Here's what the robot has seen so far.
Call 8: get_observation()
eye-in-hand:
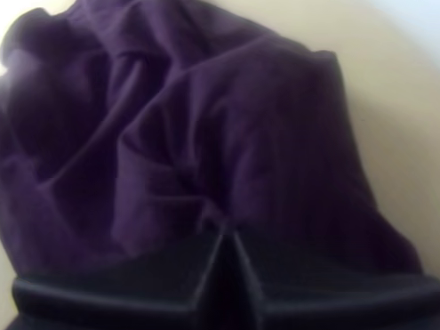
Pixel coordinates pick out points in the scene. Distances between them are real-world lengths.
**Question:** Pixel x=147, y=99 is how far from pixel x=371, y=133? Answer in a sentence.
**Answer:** In the real scene, pixel x=371, y=133 and pixel x=147, y=99 are separated by 17.6 cm, point to point.

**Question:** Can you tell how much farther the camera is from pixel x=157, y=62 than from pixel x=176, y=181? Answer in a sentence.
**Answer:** Compared with pixel x=176, y=181, pixel x=157, y=62 is farther from the lens by 5.9 cm.

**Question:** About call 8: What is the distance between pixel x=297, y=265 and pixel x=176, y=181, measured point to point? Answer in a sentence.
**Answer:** The direct distance between pixel x=297, y=265 and pixel x=176, y=181 works out to 10.0 cm.

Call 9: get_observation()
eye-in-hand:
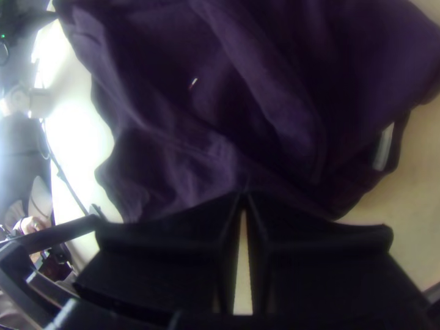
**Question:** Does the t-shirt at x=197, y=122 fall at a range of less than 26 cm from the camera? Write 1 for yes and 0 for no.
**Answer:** 1

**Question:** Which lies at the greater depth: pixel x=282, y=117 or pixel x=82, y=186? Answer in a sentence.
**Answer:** When pixel x=282, y=117 and pixel x=82, y=186 are compared by camera distance, the farther is pixel x=82, y=186.

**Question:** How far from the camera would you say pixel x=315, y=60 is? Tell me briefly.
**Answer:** Pixel x=315, y=60 appears at a camera distance of 10.1 cm.

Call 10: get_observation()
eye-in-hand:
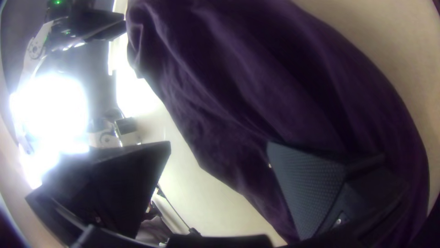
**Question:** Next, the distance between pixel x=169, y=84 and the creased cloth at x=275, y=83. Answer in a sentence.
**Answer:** The estimated distance from the creased cloth at x=275, y=83 to pixel x=169, y=84 is 10.6 cm.

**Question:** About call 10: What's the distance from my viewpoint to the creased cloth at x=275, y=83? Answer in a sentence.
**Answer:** Looking through the camera, the creased cloth at x=275, y=83 is about 8.5 cm away.

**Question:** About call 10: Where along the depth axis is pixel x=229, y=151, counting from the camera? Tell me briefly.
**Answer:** Pixel x=229, y=151 appears at a camera distance of 12.1 cm.

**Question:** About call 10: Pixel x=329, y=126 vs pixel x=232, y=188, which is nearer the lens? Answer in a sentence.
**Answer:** Between pixel x=232, y=188 and pixel x=329, y=126, the nearer to the camera turns out to be pixel x=329, y=126.

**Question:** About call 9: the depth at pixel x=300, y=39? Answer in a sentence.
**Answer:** From where the picture was taken, pixel x=300, y=39 is about 10.1 cm away.

